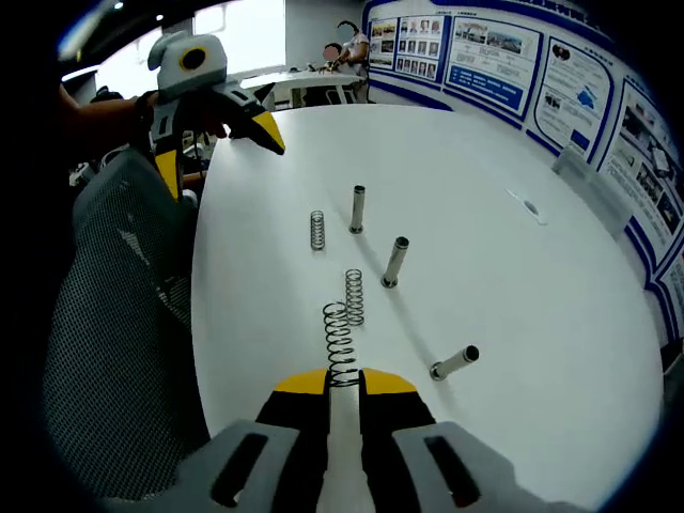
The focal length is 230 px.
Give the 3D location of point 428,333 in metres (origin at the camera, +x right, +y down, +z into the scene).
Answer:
(0.075, 0.065, 0.190)

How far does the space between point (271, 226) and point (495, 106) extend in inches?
99.79

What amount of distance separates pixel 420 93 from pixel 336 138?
3041 mm

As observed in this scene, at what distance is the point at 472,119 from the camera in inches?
32.16

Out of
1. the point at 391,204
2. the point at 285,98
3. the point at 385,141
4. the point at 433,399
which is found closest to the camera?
the point at 433,399

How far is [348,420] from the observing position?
14.3 centimetres

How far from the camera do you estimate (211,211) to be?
28.5cm

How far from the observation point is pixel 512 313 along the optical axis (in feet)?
0.66

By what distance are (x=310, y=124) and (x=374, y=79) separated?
4.06m

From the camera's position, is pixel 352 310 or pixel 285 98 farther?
pixel 285 98

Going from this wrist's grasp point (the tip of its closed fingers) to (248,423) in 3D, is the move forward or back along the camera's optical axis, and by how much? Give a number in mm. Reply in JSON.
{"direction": "back", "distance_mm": 74}

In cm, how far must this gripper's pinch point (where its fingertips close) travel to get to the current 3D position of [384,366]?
5.9

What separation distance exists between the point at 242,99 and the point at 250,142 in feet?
1.09

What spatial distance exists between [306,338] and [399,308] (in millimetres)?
90

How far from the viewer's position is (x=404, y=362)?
0.17 metres

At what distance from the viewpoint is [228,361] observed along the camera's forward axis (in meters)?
0.16

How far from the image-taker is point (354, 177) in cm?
34.0

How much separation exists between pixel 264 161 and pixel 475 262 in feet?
1.27

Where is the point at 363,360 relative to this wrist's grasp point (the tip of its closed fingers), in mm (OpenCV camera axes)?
(11, 19, 49)

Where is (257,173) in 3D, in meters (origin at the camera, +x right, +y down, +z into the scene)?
(-0.154, -0.156, 0.346)

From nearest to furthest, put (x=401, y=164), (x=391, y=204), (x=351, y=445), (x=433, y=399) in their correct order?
(x=351, y=445) → (x=433, y=399) → (x=391, y=204) → (x=401, y=164)

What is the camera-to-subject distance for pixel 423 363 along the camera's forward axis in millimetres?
173

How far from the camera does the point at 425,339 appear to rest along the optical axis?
187 mm

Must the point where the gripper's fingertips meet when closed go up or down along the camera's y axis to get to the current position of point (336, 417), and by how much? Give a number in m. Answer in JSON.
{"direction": "down", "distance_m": 0.057}

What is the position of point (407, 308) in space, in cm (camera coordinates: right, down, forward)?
(5.8, 4.3, 20.6)

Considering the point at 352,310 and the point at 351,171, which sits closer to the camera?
the point at 352,310

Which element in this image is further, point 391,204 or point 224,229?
point 391,204
